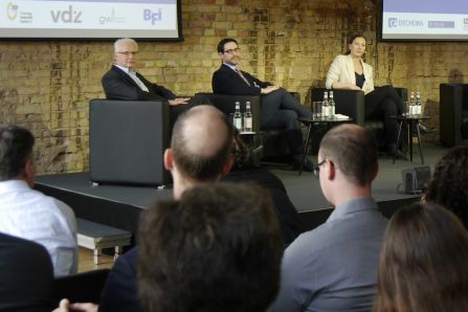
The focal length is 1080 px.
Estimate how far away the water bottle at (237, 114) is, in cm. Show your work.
Edge pixels: (237, 101), (238, 131)
Actual size ~ 23.0 cm
Apparent size = sqrt((238 - 237)**2 + (131 - 101)**2) = 30 px
Depth = focal length * actual size / apparent size = 1080 * 23.0 / 30 = 828.0 cm
